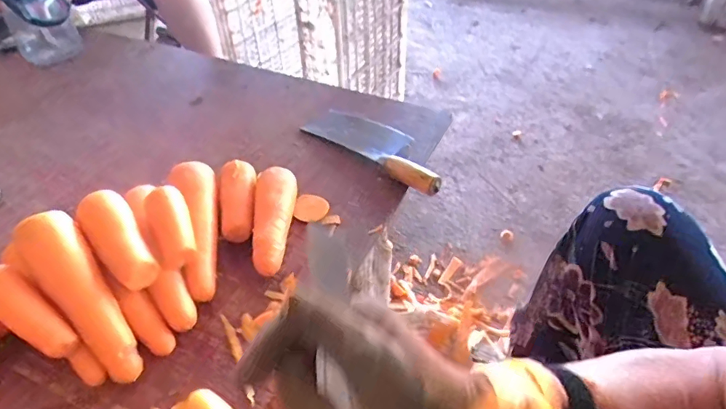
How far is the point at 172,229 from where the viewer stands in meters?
0.526

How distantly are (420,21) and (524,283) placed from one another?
1.231 meters

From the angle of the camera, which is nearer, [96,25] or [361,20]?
[361,20]

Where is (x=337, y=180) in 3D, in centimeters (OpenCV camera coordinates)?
(-3.6, -3.3, 66.7)

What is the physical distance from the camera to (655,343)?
1.420 feet

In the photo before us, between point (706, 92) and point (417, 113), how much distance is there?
44.08 inches

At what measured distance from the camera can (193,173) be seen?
0.615m

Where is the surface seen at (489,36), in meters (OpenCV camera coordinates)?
(0.457, -0.609, 1.705)

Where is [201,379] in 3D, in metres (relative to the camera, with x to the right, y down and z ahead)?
(-0.162, 0.176, 0.474)

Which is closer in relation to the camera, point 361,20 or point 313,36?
point 361,20

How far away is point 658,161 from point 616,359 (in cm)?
103.0

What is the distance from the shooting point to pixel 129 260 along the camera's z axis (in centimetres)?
49.3

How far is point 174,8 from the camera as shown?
1240 millimetres

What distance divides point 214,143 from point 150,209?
251 mm

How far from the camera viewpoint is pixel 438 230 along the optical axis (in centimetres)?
109.3

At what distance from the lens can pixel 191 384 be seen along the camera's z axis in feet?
1.540

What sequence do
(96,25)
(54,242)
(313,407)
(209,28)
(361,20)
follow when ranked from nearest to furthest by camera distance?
(313,407)
(54,242)
(361,20)
(209,28)
(96,25)

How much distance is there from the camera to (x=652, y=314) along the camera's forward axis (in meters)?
0.430

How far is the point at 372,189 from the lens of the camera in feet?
2.170

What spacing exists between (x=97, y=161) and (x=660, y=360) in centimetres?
75.7

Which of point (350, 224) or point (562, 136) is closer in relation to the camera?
point (350, 224)

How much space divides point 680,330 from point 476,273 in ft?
1.890

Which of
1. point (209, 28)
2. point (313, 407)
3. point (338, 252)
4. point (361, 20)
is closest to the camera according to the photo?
point (313, 407)
